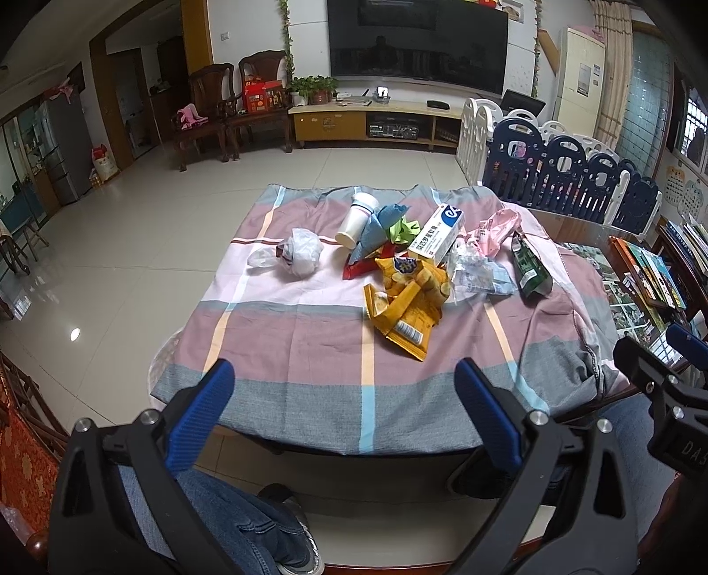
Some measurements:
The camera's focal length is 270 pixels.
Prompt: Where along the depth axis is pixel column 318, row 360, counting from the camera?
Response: 330 mm, roughly.

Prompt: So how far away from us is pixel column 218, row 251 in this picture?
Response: Close to 1289 mm.

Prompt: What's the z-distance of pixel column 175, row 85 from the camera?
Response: The depth is 2908 mm.

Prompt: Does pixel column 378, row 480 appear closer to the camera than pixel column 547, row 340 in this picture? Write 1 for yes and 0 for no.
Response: 0

